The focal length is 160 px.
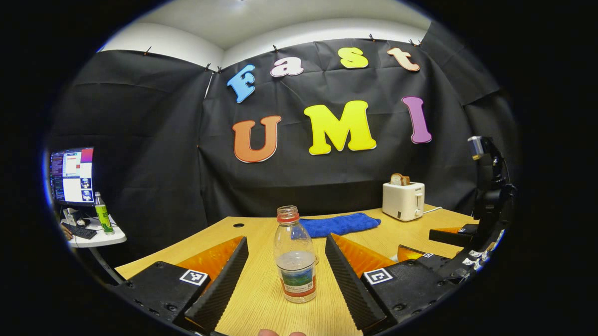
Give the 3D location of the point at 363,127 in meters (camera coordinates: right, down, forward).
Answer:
(0.326, -0.231, 0.720)

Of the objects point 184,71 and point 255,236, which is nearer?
point 255,236

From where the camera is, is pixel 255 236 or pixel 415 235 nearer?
pixel 415 235

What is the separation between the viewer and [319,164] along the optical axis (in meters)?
0.741

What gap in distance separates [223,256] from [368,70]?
1119 mm

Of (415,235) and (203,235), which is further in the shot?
(203,235)

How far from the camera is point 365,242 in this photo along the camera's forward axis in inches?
15.75

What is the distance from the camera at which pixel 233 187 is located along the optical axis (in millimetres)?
787

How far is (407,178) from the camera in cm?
53.9

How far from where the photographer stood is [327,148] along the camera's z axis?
745mm

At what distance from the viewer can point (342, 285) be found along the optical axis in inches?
3.06

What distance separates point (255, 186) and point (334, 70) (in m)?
0.905

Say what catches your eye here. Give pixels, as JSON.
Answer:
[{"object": "monitor", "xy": [71, 175]}, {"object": "wooden table", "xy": [266, 308]}, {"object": "green bottle", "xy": [103, 214]}]

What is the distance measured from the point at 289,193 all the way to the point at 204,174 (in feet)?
1.722

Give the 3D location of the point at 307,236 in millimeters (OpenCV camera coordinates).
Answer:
(12, 100, 185)

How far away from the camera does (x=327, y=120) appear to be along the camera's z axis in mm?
755

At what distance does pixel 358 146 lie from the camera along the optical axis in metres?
0.719

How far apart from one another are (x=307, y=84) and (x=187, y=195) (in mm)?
1006
